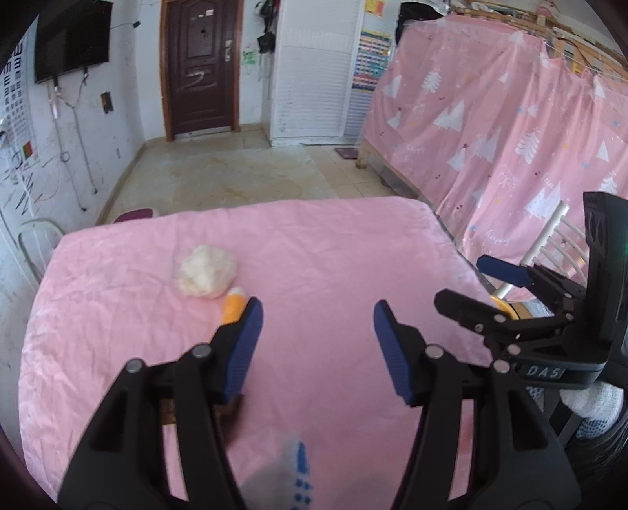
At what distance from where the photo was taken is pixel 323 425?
13.7 centimetres

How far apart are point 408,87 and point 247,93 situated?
180.3 centimetres

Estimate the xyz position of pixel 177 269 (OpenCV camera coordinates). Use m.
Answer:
(-0.144, 0.023, 0.220)

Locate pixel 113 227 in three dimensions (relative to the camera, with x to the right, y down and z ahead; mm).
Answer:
(-280, -28, 243)

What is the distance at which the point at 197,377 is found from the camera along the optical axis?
0.060 m

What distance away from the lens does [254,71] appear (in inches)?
81.24

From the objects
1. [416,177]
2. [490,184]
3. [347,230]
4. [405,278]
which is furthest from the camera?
[416,177]

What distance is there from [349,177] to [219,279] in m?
1.887

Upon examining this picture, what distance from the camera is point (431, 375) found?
0.066 m

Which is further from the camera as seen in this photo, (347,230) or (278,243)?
(347,230)

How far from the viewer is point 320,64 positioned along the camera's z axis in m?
1.761

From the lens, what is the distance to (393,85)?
1.449 meters

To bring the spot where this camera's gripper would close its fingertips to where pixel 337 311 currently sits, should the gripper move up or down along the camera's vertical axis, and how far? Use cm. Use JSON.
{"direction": "down", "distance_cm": 2.3}

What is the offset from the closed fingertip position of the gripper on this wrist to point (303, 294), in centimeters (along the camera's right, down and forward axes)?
(-1.2, 0.9, 9.1)

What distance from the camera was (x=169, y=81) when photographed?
1.786 meters

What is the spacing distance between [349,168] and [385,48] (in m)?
1.457

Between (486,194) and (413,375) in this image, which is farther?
(486,194)

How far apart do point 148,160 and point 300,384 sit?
262.0 cm

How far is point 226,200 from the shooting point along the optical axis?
1.558 meters

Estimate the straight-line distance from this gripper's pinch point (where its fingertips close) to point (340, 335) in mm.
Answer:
79

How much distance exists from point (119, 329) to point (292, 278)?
7.23 inches

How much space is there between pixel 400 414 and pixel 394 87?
1929 millimetres

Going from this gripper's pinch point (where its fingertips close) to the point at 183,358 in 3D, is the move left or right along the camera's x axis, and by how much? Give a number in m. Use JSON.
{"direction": "left", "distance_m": 0.046}

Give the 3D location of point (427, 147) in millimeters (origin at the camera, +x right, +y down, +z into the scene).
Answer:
(700, -638, 1333)

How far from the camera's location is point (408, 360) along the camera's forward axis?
0.241 ft

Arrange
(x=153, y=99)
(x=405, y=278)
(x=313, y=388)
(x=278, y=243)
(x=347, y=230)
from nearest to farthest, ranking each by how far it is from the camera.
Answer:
(x=313, y=388)
(x=405, y=278)
(x=278, y=243)
(x=347, y=230)
(x=153, y=99)

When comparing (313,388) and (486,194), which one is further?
(486,194)
